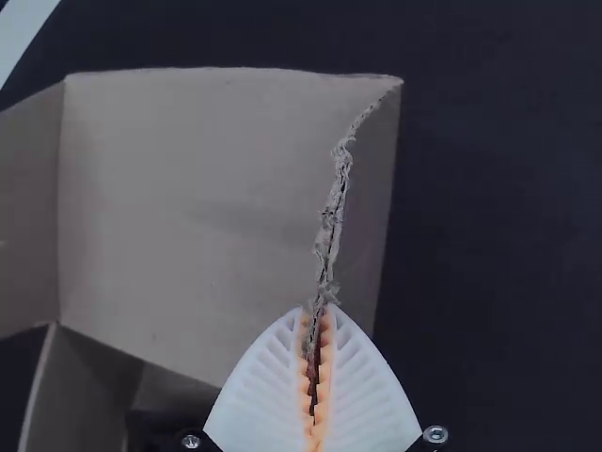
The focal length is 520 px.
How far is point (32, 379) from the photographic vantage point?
0.347 meters

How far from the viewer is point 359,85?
0.179 metres

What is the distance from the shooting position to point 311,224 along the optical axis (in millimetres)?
190

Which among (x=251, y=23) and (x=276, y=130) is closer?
(x=276, y=130)

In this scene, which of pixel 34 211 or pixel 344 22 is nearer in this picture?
pixel 34 211

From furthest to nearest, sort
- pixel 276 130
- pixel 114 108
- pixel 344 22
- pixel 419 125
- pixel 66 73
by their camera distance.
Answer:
pixel 66 73 → pixel 344 22 → pixel 419 125 → pixel 114 108 → pixel 276 130

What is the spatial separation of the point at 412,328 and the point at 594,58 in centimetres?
25.0

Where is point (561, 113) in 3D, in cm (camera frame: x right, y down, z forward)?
(17.4, -8.5, 30.7)

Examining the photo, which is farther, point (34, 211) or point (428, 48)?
point (428, 48)

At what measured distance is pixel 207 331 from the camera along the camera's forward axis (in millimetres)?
205

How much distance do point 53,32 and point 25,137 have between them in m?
0.460

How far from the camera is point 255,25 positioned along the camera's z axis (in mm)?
424

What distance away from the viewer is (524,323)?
264 mm

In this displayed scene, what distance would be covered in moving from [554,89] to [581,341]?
0.178 metres

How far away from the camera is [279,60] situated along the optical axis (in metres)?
0.396

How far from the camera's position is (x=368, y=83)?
0.586 ft

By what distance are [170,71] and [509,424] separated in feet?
0.805

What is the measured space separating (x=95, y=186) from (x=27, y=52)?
0.493m

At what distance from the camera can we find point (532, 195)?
0.291m

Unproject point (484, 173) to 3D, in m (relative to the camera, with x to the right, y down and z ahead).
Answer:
(0.111, -0.040, 0.307)

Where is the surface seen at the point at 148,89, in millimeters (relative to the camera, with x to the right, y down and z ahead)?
(-72, -66, 215)

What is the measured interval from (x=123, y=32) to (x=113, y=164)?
1.124ft

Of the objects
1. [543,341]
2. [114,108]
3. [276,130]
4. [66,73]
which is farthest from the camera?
[66,73]
